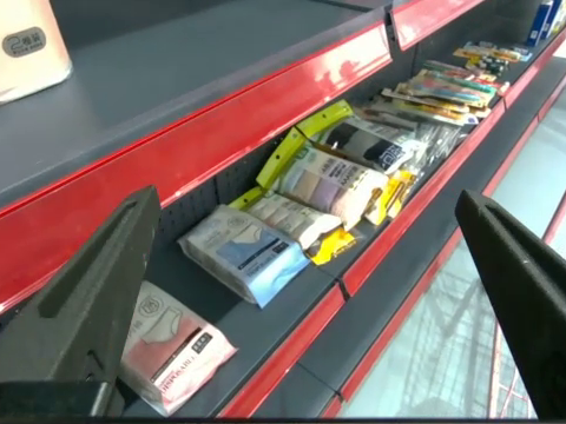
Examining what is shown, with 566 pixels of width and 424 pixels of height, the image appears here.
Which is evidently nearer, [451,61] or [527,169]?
[451,61]

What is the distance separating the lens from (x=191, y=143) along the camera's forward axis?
9.39 inches

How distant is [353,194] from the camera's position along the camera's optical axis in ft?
2.368

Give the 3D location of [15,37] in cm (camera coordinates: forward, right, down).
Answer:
(22.9, -15.9, -10.4)

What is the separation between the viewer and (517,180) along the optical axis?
1645 millimetres

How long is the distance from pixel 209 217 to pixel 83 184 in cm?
53.7

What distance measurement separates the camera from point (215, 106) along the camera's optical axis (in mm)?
249

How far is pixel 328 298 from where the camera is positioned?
0.641 meters

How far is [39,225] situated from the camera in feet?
0.616

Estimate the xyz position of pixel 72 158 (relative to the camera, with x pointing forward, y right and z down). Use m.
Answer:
(0.197, -0.108, -0.027)

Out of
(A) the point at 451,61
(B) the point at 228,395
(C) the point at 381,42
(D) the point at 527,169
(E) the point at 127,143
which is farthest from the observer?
(D) the point at 527,169

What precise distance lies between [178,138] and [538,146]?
206.3cm

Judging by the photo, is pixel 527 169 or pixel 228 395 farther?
pixel 527 169

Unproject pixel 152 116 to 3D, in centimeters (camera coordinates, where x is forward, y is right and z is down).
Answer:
(22.5, -7.6, -5.6)

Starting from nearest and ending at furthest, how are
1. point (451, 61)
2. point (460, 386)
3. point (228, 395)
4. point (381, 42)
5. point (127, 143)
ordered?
point (127, 143), point (381, 42), point (228, 395), point (460, 386), point (451, 61)

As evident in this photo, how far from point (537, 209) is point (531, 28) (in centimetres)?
68.2

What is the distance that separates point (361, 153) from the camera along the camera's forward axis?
77.1 centimetres

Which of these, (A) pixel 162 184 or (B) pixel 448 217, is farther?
(B) pixel 448 217

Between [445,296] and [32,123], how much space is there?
1.243 m

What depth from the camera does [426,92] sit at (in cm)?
109.0

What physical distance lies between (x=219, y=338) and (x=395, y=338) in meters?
0.743

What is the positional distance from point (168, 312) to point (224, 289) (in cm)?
11.0

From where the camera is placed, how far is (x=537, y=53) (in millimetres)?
1356
